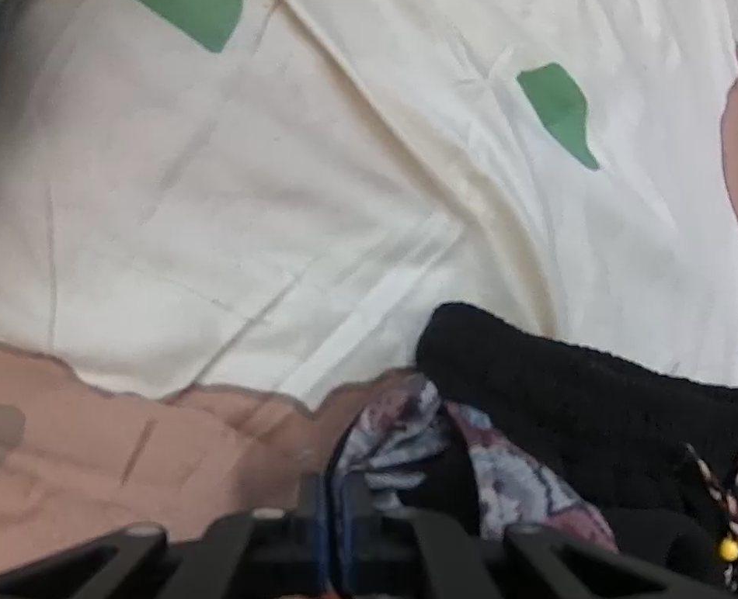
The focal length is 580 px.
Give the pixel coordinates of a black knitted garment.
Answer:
[603, 410]

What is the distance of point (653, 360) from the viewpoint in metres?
0.232

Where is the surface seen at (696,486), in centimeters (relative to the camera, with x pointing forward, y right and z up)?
(22.3, 15.4, -8.2)

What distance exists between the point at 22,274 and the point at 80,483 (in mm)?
63

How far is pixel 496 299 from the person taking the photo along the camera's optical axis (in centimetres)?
20.8

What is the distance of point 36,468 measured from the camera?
5.32 inches

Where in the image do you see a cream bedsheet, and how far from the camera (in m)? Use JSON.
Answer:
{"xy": [332, 154], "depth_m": 0.187}

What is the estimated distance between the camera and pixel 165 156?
16.5 cm

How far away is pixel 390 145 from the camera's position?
0.644ft

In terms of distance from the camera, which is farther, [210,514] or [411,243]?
[411,243]

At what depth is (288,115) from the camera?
0.182 m

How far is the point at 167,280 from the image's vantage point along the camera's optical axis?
6.39 inches

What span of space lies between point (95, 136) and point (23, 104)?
2.7cm

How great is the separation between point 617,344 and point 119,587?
0.700 feet

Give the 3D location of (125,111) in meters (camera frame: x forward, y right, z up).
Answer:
(0.160, -0.075, 0.060)

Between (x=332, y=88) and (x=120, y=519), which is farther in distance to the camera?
(x=332, y=88)

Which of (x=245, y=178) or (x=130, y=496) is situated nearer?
(x=130, y=496)

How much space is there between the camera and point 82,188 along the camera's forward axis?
6.08 inches

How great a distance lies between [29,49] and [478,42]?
0.562ft
